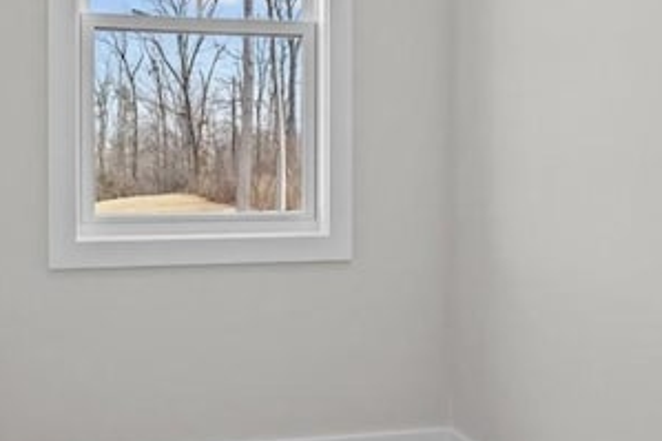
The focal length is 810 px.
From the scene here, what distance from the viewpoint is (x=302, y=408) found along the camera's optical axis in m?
2.75

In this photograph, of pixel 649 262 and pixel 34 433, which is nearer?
pixel 649 262

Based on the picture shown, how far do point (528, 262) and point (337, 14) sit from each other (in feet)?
3.25

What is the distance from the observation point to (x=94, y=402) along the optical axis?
250cm

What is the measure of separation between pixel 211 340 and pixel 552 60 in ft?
4.36

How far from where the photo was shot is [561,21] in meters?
2.31

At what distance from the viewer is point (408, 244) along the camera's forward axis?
9.37 feet

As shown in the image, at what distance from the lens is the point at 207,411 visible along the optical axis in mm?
2636

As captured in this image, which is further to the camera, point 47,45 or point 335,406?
point 335,406

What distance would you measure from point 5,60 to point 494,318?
1714 millimetres

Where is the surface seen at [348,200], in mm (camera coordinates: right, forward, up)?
(51, 2752, 69)

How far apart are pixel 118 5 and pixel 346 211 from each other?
1.02 meters

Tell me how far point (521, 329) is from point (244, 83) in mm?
1162

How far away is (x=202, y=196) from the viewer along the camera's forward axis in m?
2.70

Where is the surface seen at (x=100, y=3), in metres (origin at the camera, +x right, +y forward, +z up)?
(-0.75, 2.52, 0.70)

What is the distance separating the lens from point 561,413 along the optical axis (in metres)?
2.38

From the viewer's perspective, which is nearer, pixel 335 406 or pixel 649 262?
pixel 649 262

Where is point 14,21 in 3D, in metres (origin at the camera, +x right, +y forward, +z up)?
(-0.96, 2.33, 0.61)

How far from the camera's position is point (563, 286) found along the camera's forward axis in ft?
7.71

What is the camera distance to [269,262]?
267cm

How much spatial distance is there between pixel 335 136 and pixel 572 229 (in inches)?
31.8
